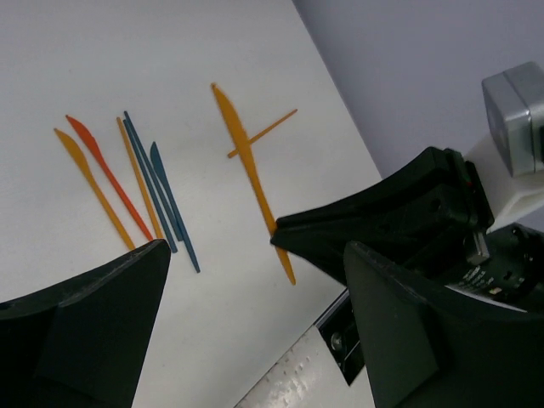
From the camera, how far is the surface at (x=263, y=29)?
approx. 621 millimeters

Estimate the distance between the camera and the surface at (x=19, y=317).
approx. 62 millimeters

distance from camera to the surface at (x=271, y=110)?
approx. 587 millimeters

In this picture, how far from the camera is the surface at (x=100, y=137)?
approx. 413 millimeters

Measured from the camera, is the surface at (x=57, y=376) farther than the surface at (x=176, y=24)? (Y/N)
N

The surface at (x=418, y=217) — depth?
approx. 183 millimeters

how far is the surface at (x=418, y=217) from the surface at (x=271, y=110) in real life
approx. 448 millimeters

